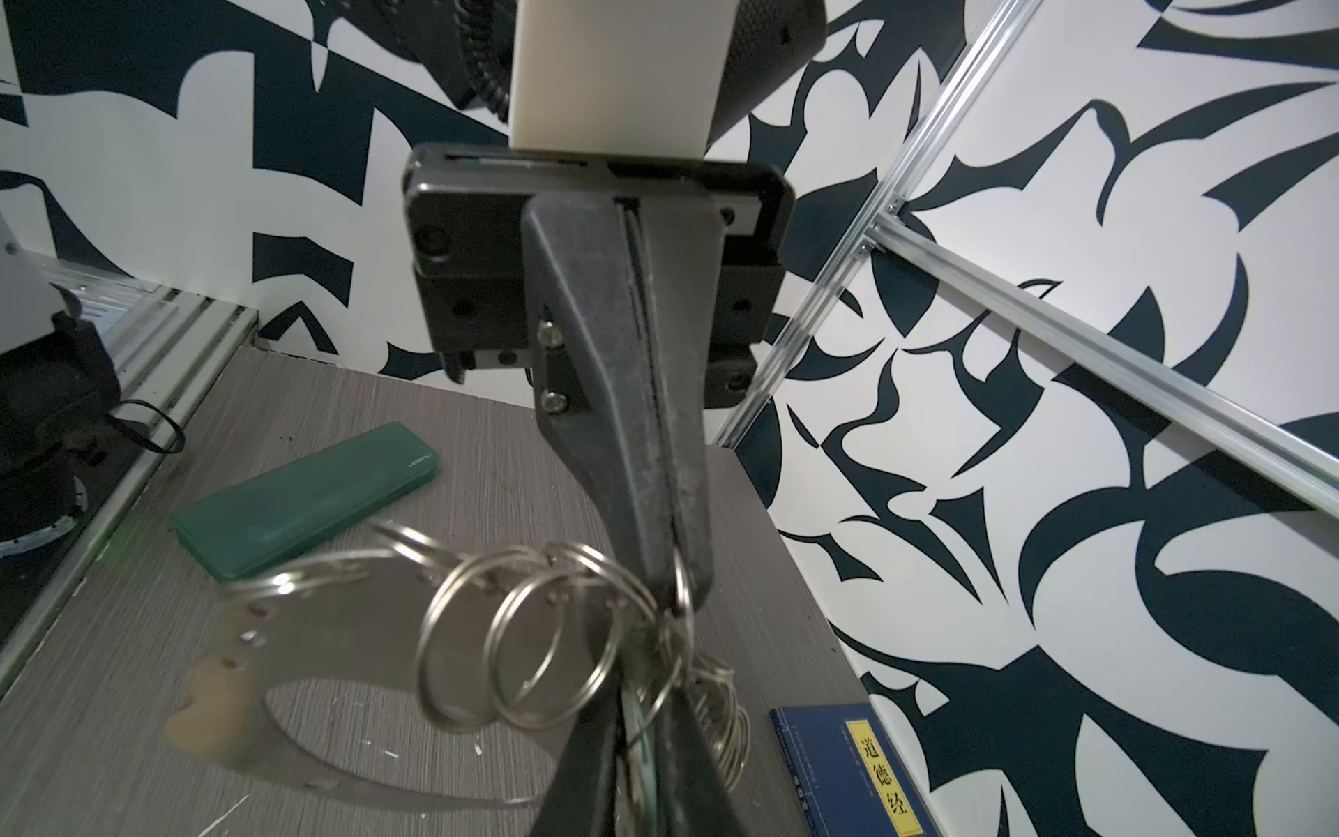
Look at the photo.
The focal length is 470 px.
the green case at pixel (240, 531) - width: 74 mm
